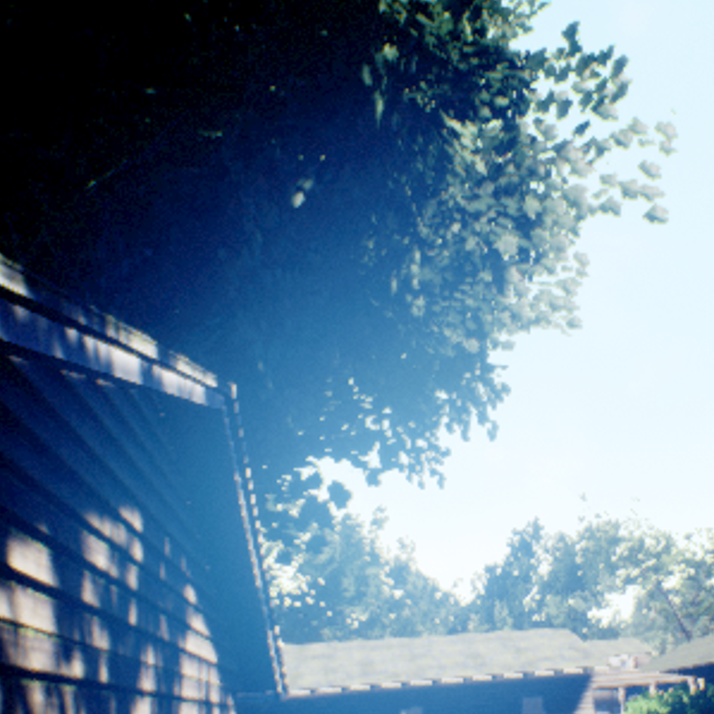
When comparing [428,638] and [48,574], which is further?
[428,638]

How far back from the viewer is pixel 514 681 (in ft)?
97.5

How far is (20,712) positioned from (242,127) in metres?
9.99

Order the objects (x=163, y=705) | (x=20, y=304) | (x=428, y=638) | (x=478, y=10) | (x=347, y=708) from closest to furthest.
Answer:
(x=20, y=304), (x=163, y=705), (x=478, y=10), (x=347, y=708), (x=428, y=638)

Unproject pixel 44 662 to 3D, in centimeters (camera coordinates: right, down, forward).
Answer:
(-158, 160, 419)

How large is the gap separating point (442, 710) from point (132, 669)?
1060 inches

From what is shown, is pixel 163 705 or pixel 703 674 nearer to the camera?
pixel 163 705

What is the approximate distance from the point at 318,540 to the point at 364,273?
473 inches

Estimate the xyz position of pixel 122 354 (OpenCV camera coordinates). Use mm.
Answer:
(-1058, 19, 3952)

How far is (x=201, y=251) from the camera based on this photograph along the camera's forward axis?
14.8 meters

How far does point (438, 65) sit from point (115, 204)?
21.1ft

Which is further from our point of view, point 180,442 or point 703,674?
point 703,674

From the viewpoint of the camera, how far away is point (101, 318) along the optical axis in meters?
3.35

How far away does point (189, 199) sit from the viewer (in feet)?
51.2

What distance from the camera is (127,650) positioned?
18.5 ft

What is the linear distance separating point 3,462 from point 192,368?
4.66 feet

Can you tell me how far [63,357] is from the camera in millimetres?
3166

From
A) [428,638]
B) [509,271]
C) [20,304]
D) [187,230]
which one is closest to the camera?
[20,304]

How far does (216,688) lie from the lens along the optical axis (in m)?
8.98

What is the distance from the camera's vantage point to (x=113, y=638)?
5.34 meters

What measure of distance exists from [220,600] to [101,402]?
4814mm

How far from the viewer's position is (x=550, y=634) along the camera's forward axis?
113ft

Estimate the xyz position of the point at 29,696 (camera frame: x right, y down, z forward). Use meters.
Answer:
(-1.58, 1.69, 3.99)
